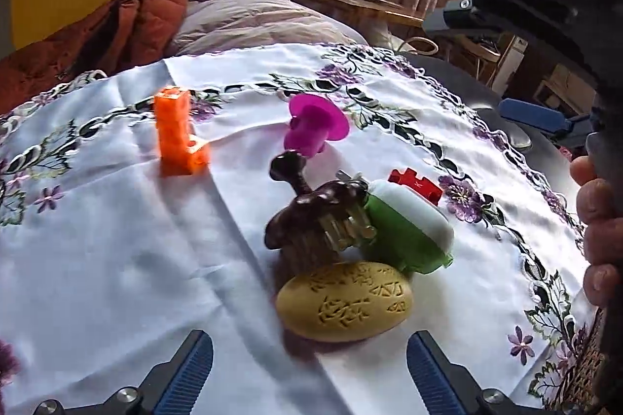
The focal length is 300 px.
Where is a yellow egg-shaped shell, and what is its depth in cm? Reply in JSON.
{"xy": [347, 300], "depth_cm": 14.4}
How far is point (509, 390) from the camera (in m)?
0.152
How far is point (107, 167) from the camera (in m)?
0.196
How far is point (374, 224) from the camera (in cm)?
16.9
